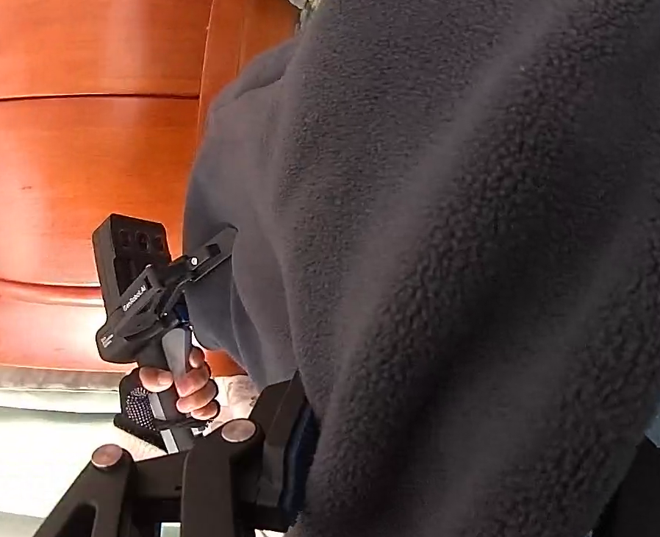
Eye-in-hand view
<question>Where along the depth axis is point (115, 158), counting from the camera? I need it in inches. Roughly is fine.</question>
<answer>24</answer>
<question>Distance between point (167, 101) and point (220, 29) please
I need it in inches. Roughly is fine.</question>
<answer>5</answer>
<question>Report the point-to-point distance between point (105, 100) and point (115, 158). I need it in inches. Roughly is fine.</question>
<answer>3</answer>
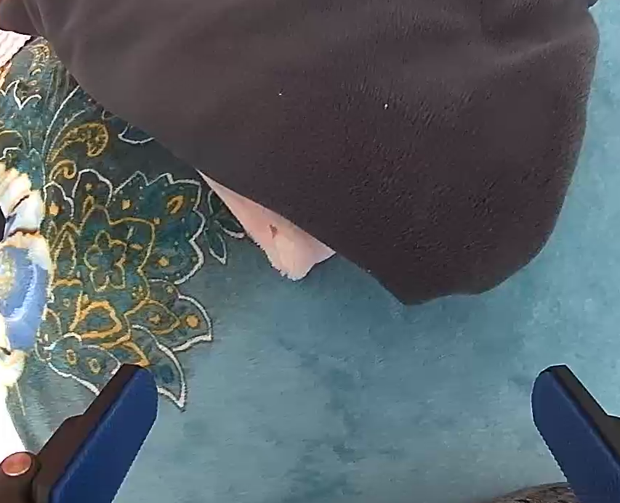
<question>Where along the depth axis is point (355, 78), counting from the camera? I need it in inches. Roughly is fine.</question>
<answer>6</answer>
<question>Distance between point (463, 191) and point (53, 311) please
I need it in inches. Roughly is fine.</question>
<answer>10</answer>
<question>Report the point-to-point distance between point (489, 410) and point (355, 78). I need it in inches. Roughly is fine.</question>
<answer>6</answer>
